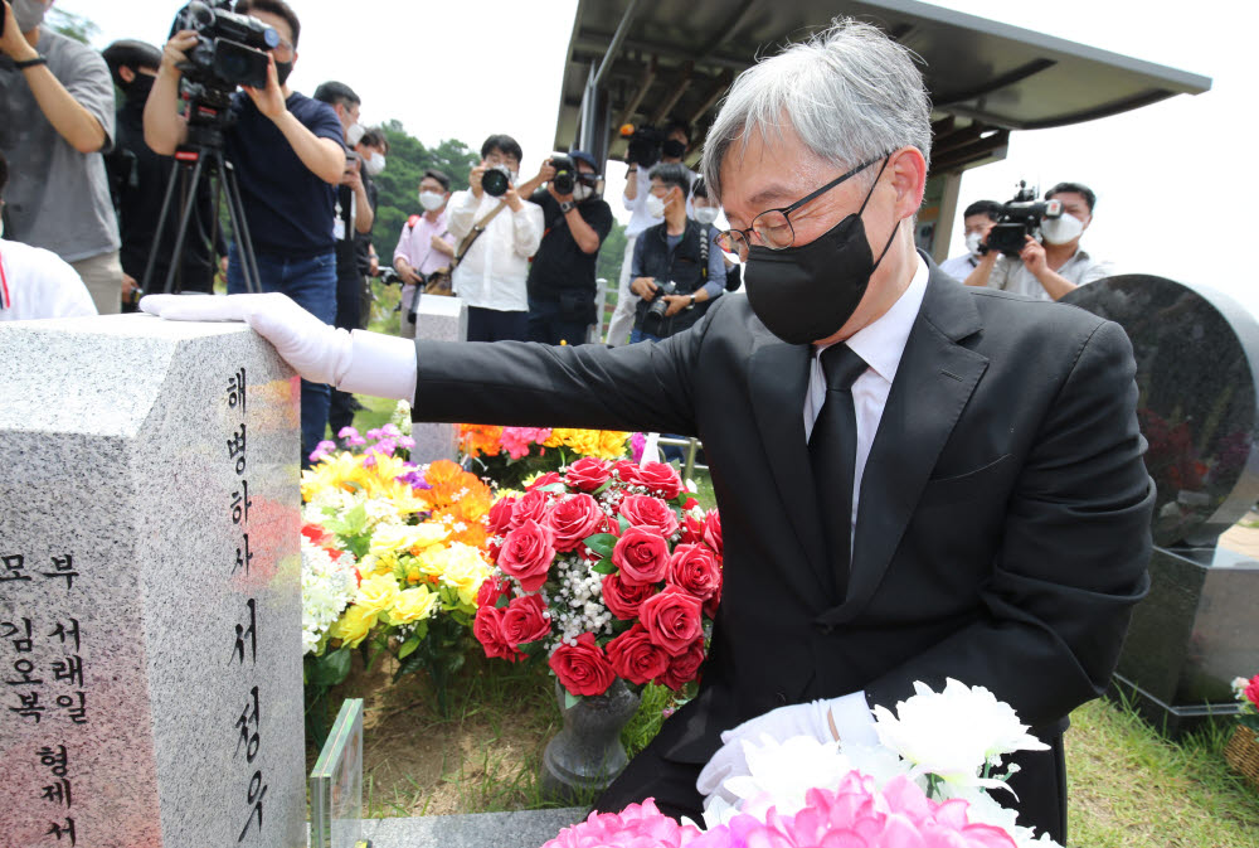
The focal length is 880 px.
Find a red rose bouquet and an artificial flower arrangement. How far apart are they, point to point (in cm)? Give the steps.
Red rose bouquet: pixel (602, 576), depth ≈ 105.5 cm
Artificial flower arrangement: pixel (390, 557), depth ≈ 134.2 cm
Difference in the image plane ≈ 33.2 cm
Depth difference = 134.2 - 105.5 = 28.7 cm
Total distance = √(difference in the image plane² + depth difference²) = √(33.2² + 28.7²) = 43.9 cm
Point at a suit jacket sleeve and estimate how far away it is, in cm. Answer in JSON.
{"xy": [1058, 553], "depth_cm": 77.0}
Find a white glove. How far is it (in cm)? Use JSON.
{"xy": [306, 340], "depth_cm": 81.2}
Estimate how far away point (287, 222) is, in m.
1.63
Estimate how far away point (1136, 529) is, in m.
0.77
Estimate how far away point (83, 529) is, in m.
0.57
